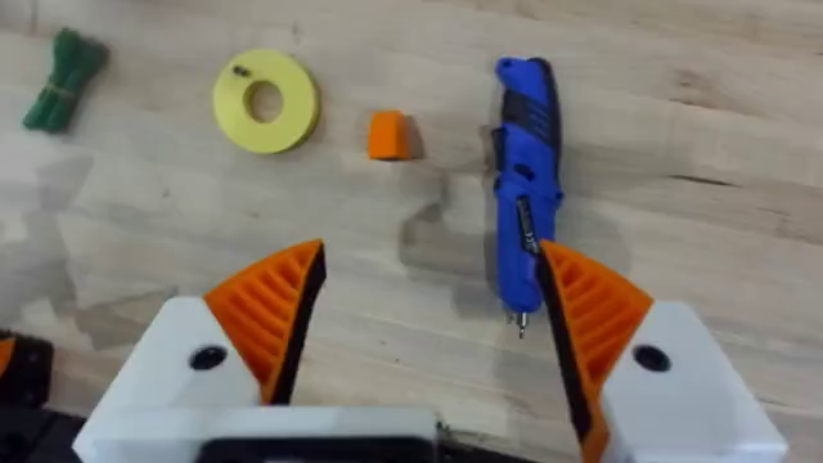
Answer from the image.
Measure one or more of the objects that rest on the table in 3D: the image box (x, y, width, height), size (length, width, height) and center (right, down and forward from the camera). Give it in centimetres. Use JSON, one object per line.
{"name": "orange block", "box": [368, 111, 40, 50], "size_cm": [3.8, 2.5, 9.0], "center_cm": [-1.6, -7.4, 37.1]}
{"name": "yellow tape roll", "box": [212, 49, 107, 105], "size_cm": [8.7, 8.6, 2.4], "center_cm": [-12.6, -11.2, 41.0]}
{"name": "green wire bundle", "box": [23, 28, 85, 106], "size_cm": [9.2, 3.0, 2.8], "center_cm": [-30.7, -13.1, 42.2]}

